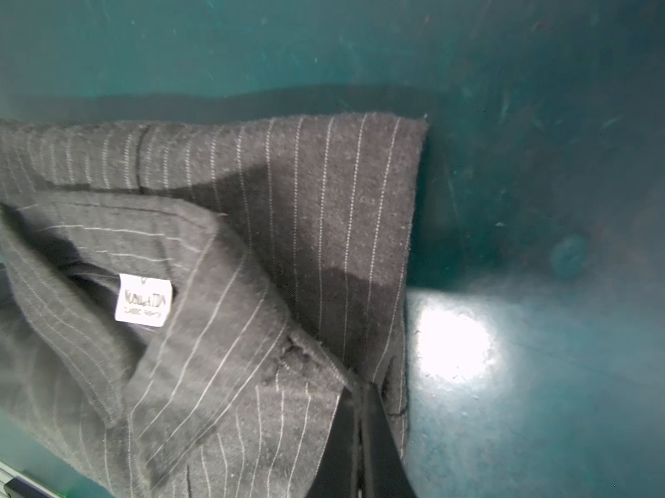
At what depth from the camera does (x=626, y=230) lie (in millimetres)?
87

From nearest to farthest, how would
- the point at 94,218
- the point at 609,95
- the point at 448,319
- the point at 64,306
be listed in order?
the point at 609,95 < the point at 448,319 < the point at 94,218 < the point at 64,306

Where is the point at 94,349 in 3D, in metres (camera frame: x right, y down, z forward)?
(-0.130, 0.051, 0.166)

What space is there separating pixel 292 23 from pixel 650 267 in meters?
0.16

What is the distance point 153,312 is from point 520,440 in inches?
7.05

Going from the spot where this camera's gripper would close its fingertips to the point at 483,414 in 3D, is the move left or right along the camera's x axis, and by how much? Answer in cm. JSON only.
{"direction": "right", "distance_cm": 6.3}

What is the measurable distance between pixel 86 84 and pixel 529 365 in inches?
10.24

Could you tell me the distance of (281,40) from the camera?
0.380 feet

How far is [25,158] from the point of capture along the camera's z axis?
16.2 centimetres

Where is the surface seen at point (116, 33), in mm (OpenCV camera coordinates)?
(-109, -103, 149)

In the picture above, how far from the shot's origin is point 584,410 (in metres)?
0.11

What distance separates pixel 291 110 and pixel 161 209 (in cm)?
6.8

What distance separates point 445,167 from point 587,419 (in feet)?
0.37

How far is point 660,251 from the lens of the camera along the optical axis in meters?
0.09

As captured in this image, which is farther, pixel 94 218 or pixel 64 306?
pixel 64 306

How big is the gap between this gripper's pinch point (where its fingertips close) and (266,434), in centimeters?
6.6

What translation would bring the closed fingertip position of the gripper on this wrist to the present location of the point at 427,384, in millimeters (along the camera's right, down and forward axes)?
(39, 12, 37)

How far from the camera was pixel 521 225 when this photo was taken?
9.9 centimetres

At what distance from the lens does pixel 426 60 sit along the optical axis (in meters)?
0.10

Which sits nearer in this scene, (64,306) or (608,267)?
(608,267)

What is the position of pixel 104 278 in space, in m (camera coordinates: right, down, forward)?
(-0.117, 0.014, 0.155)

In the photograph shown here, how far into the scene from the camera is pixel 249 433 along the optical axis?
139 millimetres

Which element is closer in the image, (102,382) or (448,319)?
(448,319)

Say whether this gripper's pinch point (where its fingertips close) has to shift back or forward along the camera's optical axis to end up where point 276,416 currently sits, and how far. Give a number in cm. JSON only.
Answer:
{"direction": "forward", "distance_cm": 3.9}

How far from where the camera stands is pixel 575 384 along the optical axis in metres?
0.11

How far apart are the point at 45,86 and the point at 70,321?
0.432 ft

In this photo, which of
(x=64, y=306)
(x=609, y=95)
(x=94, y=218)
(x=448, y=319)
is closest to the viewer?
(x=609, y=95)
